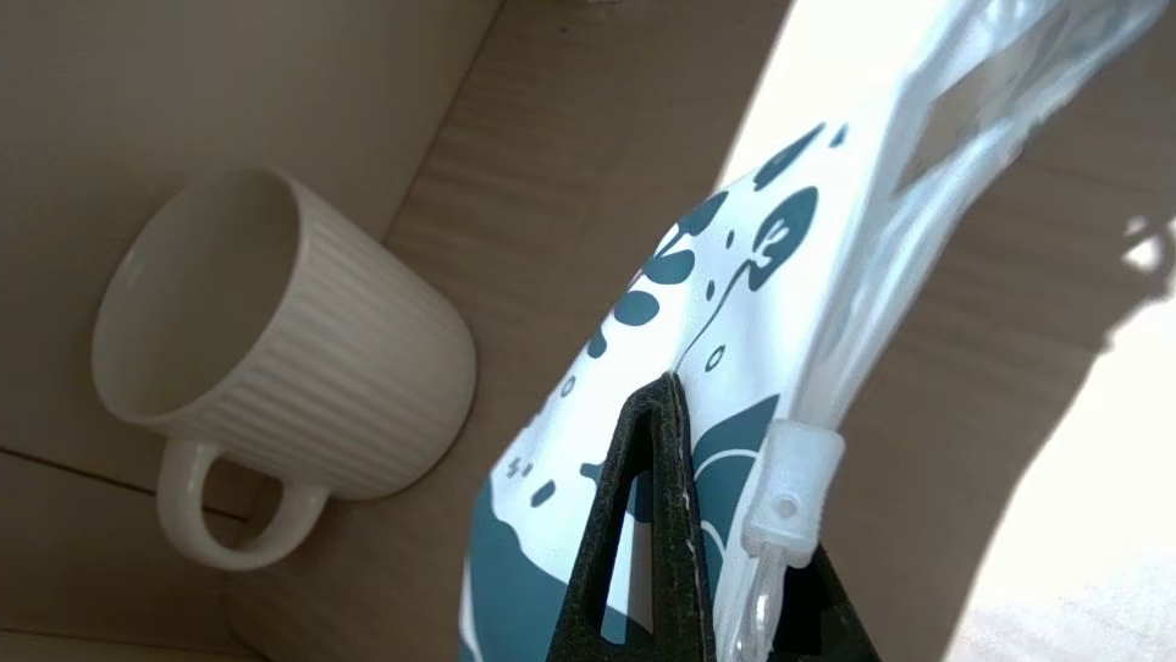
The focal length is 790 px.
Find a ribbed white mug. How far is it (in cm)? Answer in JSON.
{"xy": [286, 351], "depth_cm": 22.6}
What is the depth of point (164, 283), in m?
0.270
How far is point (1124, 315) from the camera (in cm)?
21.9
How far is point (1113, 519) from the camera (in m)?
0.204
